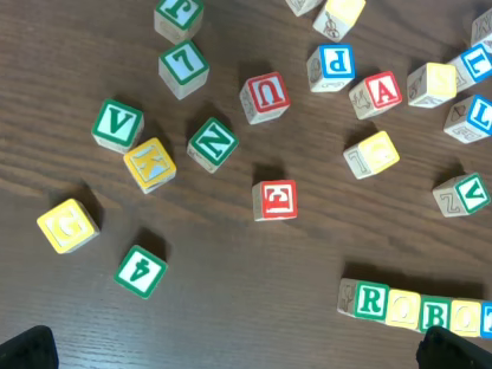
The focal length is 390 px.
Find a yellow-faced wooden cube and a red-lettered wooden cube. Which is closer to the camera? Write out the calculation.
Yellow-faced wooden cube: at (68, 225), depth ≈ 27.7 cm
Red-lettered wooden cube: at (264, 98), depth ≈ 31.4 cm
Comparison: 27.7 < 31.4
Closer: yellow-faced wooden cube
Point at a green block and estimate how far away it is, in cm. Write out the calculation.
Location: (143, 267)
Edges: (123, 261), (157, 282)
Size in the image = sqrt((157 - 123)^2 + (282 - 261)^2) = 40 px
True size ≈ 3.0 cm
Depth = focal length * true size / size in the image = 390 * 3.0 / 40 = 29.2 cm
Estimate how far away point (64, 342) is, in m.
0.30
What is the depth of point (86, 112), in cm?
31.6
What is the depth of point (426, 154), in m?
0.37
